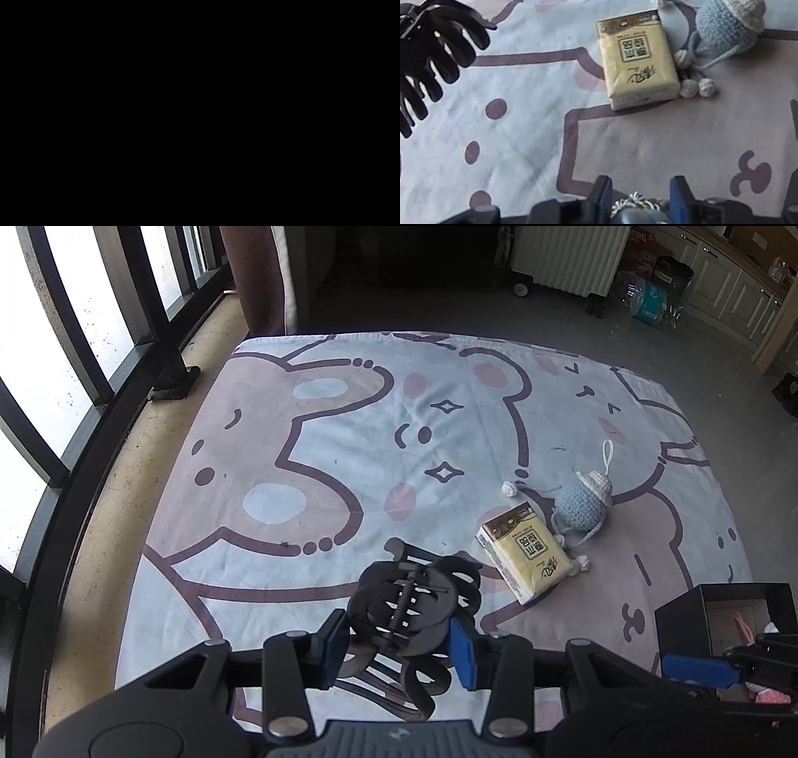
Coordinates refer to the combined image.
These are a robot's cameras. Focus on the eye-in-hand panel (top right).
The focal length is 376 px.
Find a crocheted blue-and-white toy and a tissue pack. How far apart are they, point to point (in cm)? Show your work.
Crocheted blue-and-white toy: at (729, 25), depth: about 28.2 cm
Tissue pack: at (639, 65), depth: about 28.8 cm
Difference across the image: about 7.7 cm
Depth difference = 28.8 - 28.2 = 0.6 cm
Straight-line distance = sqrt(difference across the image^2 + depth difference^2) = sqrt(7.7^2 + 0.6^2) = 7.7 cm
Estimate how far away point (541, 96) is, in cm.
31.3
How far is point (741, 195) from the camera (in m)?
0.26
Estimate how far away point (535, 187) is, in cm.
27.6
